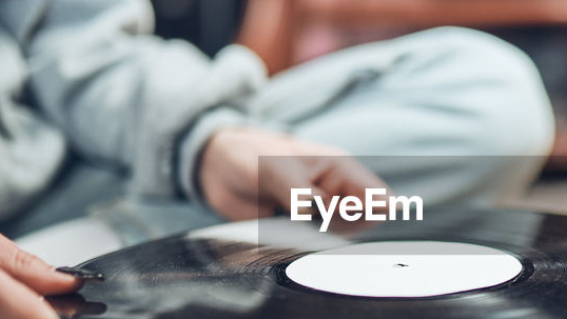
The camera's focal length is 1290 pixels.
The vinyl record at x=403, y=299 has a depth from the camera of 56.5 cm.
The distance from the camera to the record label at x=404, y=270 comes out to 61.0 cm.
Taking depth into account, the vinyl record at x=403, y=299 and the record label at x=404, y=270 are 4.6 cm apart.
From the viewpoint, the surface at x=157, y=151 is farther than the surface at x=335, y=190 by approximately 12.7 cm.
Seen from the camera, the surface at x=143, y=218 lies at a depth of 91.2 cm.
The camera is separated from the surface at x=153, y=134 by 86.4 cm.
